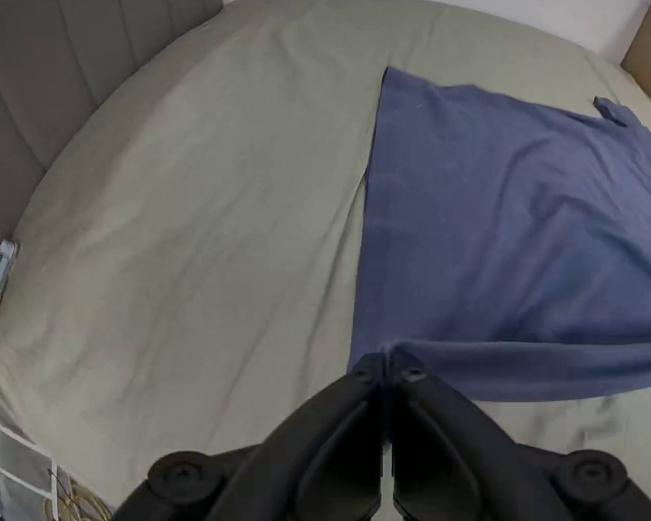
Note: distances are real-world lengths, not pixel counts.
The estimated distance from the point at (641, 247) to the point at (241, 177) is 0.47 m.
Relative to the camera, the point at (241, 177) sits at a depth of 0.28 m.
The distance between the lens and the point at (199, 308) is 0.22 m.
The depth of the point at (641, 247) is 0.20 m.
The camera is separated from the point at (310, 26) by 0.49 m.
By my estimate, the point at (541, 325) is 0.18 m from the camera.
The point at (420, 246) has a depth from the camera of 0.23 m.
